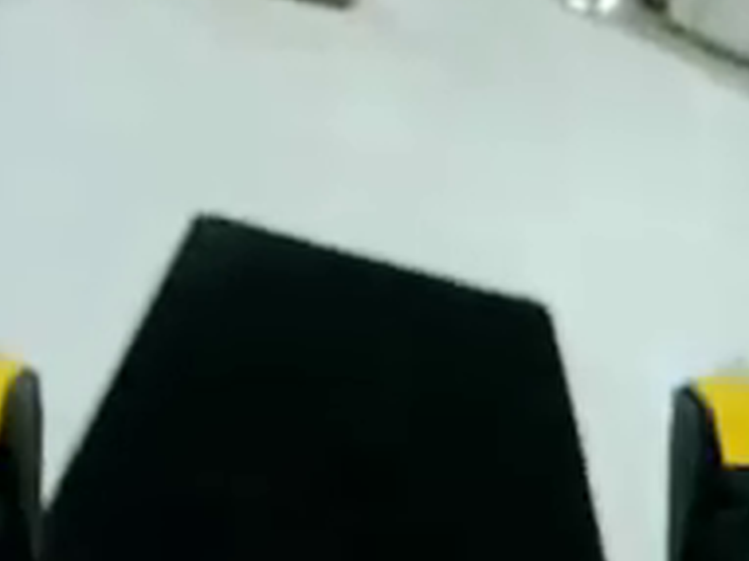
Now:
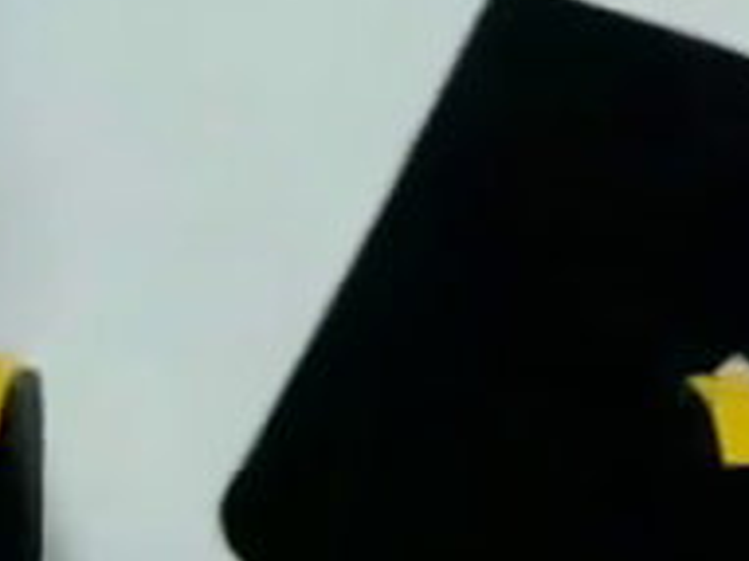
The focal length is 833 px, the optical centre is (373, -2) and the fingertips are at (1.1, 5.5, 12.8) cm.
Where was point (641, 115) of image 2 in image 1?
[302, 316]
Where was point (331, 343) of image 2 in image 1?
[94, 456]
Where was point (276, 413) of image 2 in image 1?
[63, 487]
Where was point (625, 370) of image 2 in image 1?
[340, 471]
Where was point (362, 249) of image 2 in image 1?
[104, 404]
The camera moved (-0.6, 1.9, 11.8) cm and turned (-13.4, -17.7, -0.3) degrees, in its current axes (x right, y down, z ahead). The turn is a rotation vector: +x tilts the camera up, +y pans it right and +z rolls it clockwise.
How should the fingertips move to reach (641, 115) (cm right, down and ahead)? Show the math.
Same point in image 1: (302, 316)
Lens distortion: too large to triangulate
Estimated depth ≈ 27.3 cm
Right of the camera ≈ 9.2 cm
Down from the camera ≈ 4.0 cm
From the fingertips = (right, down, depth) − fingertips = (9.2, 4.0, 27.3) − (1.1, 5.5, 12.8) = (8.1, -1.5, 14.5) cm
Would closing now pinch that exact spot? no
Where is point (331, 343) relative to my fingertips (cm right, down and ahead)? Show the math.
Same point in image 1: (94, 456)
Lens distortion: too large to triangulate
Estimated depth ≈ 18.0 cm
Right of the camera ≈ -1.0 cm
Down from the camera ≈ 7.9 cm
From the fingertips = (right, down, depth) − fingertips = (-1.0, 7.9, 18.0) − (1.1, 5.5, 12.8) = (-2.1, 2.4, 5.2) cm
Would closing now pinch that exact spot? no
